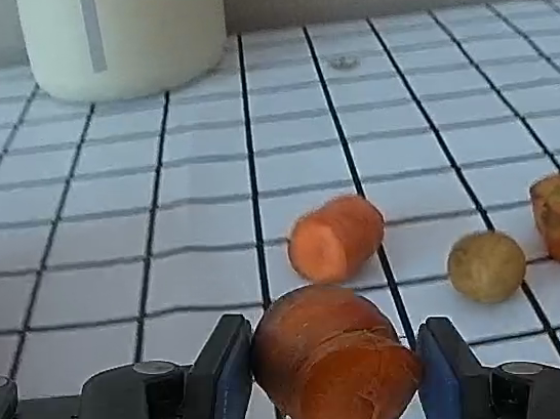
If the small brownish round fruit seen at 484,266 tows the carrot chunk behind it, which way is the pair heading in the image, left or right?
Right.
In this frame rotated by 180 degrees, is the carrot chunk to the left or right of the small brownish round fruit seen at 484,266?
Right.
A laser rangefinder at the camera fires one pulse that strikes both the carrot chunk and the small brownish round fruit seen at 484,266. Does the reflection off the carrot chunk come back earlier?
Yes.
